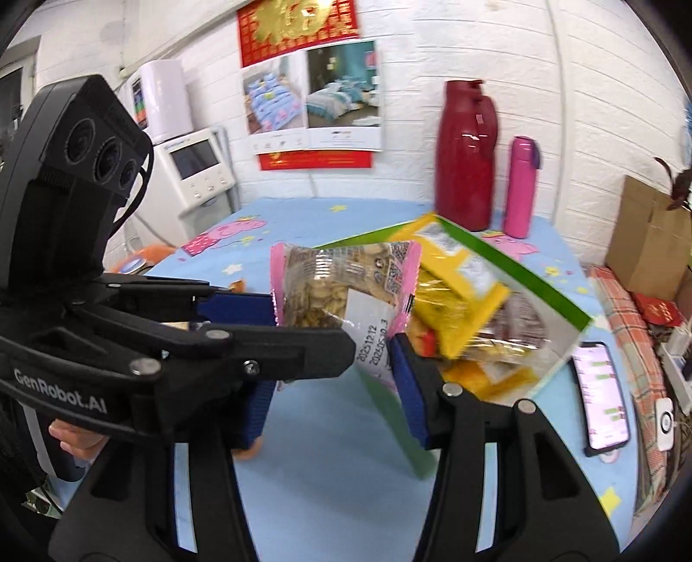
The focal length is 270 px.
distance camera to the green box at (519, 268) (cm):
25.0
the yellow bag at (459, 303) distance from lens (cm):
18.3
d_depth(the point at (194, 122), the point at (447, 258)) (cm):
55.0
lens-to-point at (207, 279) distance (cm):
44.0
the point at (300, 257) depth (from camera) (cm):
13.6
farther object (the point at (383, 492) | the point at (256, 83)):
point at (256, 83)
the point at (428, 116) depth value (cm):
49.9
